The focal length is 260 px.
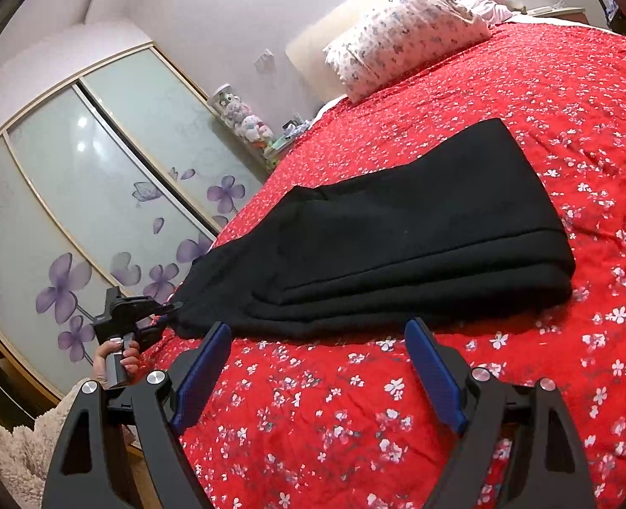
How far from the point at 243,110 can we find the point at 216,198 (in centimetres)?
75.2

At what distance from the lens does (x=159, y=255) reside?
1.526m

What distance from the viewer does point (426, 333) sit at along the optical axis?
9.9 cm

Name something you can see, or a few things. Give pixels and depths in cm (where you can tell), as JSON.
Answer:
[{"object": "pants", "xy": [403, 241], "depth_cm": 19.0}, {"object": "wardrobe", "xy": [87, 189]}, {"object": "bed", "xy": [403, 400], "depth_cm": 9.8}]

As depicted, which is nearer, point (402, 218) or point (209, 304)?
point (402, 218)

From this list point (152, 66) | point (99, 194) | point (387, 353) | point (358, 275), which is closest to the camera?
point (387, 353)

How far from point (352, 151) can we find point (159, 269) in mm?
1512

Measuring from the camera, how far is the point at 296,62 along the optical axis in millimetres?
1460

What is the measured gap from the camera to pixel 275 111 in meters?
1.881

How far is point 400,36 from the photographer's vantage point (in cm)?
66.0

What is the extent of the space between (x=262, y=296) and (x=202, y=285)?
21.0cm

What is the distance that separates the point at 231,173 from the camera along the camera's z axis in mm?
2023

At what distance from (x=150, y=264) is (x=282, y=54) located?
1750mm

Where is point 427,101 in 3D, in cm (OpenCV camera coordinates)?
(24.0, -32.3, 43.9)

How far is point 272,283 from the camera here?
0.291 m

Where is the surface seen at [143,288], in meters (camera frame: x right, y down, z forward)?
(-1.093, 0.220, 1.406)

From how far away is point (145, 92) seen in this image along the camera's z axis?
1521mm

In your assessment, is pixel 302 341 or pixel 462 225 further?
pixel 302 341
